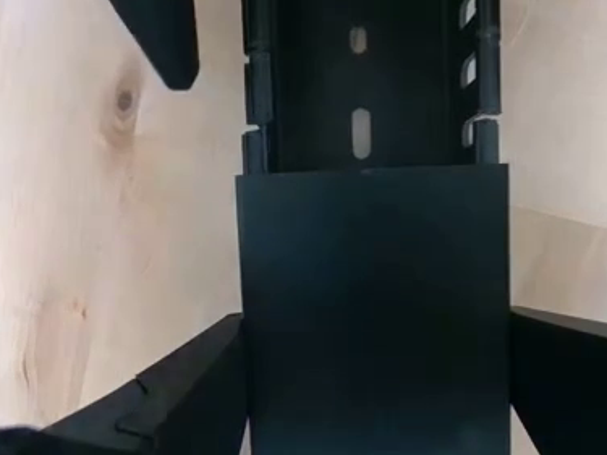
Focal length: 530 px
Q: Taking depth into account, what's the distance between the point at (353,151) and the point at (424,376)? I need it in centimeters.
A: 6.2 centimeters
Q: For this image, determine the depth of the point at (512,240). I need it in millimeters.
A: 144 millimeters
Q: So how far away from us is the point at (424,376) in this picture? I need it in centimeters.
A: 9.8 centimeters
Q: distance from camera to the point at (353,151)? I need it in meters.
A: 0.136 meters
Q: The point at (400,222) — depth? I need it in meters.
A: 0.097 meters
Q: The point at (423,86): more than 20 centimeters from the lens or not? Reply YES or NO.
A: NO
